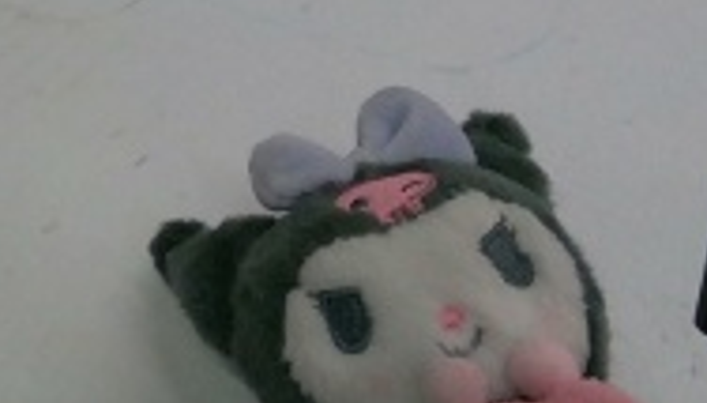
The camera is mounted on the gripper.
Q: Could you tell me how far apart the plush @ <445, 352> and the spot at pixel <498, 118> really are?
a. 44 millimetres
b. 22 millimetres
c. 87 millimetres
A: c.
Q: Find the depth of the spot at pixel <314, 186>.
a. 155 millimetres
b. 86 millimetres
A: a.
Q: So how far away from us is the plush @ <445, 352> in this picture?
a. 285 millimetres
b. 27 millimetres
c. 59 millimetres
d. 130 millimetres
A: d.
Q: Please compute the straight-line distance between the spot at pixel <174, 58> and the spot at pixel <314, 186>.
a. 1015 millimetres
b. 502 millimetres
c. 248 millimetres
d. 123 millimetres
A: d.
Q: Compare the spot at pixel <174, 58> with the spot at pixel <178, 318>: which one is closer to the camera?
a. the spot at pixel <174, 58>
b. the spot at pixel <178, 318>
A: b.
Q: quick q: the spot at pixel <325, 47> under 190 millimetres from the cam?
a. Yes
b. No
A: b.
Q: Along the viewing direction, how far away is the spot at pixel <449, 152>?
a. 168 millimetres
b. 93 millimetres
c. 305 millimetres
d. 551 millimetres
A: a.
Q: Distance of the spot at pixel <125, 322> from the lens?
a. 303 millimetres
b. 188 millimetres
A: b.
